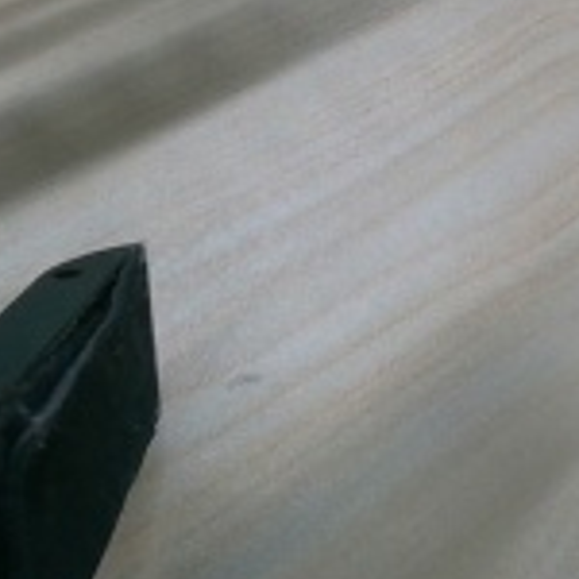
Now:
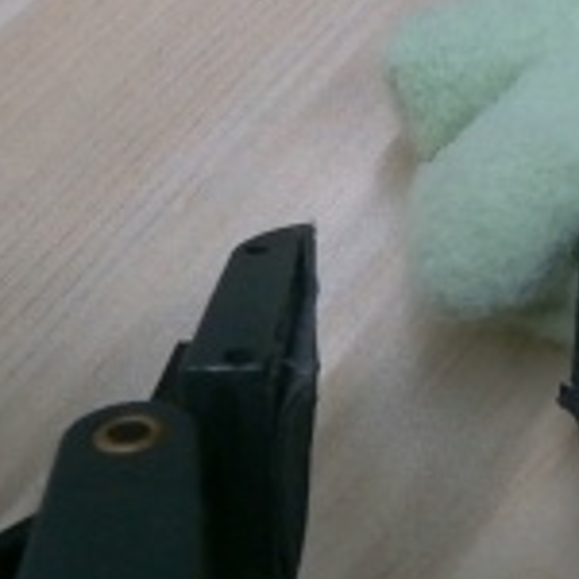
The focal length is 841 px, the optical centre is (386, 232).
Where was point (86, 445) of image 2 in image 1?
on the gripper
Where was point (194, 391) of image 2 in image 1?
on the gripper
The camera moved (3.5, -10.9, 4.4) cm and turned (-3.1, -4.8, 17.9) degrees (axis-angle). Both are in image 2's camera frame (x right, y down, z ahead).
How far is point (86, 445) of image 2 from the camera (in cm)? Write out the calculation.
In image 1: it moves with the camera, so can't triangulate
Depth ≈ 6.7 cm
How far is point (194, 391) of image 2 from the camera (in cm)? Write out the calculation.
In image 1: it moves with the camera, so can't triangulate
Depth ≈ 7.2 cm
